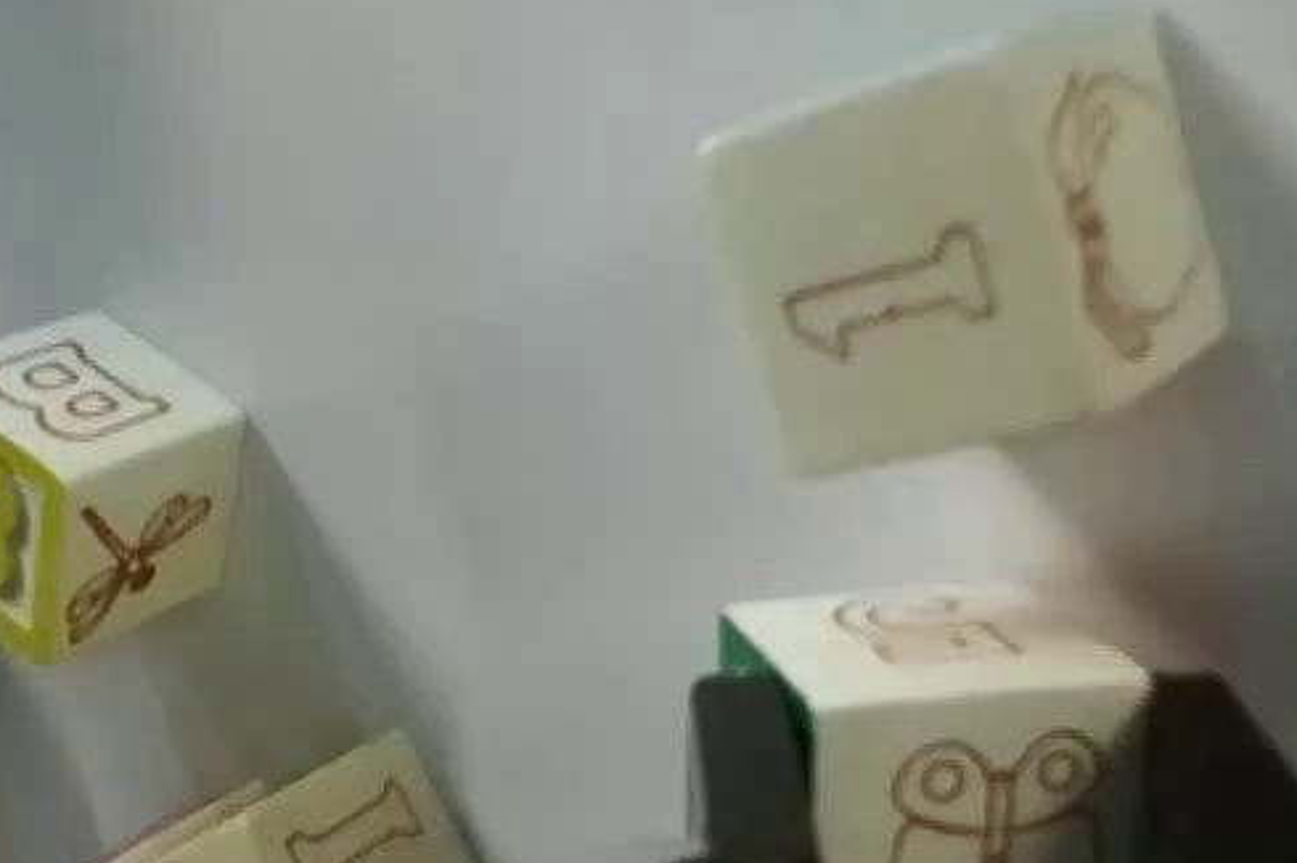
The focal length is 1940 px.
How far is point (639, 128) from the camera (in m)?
0.20
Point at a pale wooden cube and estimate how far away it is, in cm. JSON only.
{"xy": [954, 210], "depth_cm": 15.3}
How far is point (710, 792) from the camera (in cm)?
14.8
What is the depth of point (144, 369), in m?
0.26
